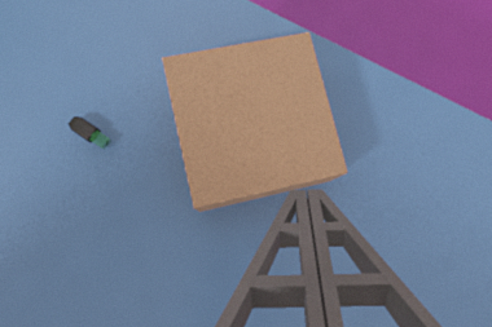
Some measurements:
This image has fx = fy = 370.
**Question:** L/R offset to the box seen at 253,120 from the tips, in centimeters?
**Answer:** left: 2.5 cm

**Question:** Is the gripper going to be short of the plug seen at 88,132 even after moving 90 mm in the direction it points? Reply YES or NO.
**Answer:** YES

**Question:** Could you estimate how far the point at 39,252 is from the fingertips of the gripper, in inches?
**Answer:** 12.7 in

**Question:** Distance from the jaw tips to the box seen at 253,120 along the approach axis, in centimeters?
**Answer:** 19.4 cm

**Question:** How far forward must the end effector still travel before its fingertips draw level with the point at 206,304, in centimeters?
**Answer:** 11.9 cm

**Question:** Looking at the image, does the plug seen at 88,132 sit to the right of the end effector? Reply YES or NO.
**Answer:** NO

